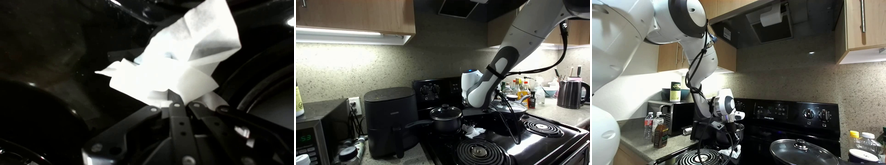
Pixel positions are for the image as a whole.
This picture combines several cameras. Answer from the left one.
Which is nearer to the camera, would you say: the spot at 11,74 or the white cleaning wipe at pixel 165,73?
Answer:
The white cleaning wipe at pixel 165,73.
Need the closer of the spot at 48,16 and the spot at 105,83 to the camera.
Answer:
The spot at 48,16.
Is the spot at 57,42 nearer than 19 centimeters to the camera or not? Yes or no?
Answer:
Yes.
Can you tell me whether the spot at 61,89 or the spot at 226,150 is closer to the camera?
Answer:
The spot at 226,150.
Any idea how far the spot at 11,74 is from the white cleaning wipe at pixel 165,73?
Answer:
15.8 centimeters.
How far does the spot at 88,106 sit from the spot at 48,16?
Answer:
10.0 centimeters.
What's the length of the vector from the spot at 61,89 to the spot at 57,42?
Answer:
5.3 centimeters.
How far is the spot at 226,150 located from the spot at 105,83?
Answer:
13.0 centimeters.
